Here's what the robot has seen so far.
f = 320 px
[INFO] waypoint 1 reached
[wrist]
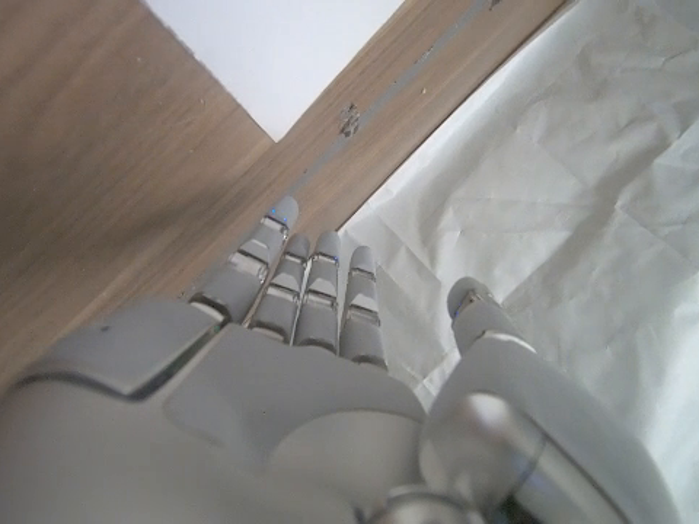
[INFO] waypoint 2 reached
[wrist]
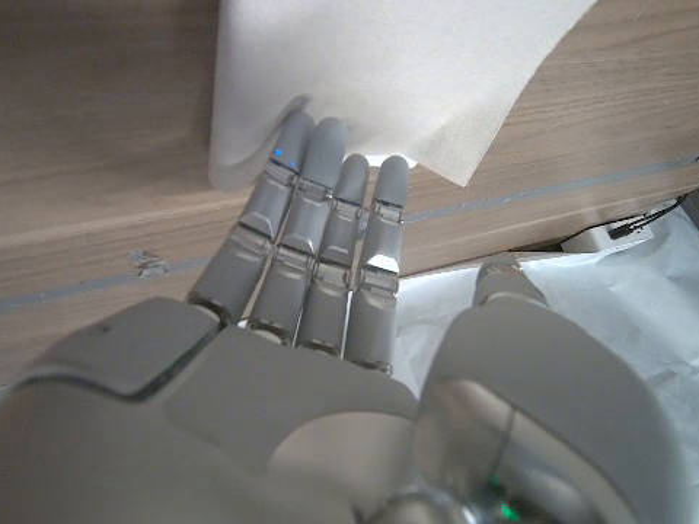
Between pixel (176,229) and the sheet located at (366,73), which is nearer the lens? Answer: The sheet located at (366,73).
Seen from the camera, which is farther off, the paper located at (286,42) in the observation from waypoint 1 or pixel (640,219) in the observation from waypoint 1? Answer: Pixel (640,219) in the observation from waypoint 1.
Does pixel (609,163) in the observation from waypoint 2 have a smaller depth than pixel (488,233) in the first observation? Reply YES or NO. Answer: YES.
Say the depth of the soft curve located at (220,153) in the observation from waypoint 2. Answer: Approximately 6.1 inches.
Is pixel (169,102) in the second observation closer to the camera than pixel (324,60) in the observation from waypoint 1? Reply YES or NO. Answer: YES.
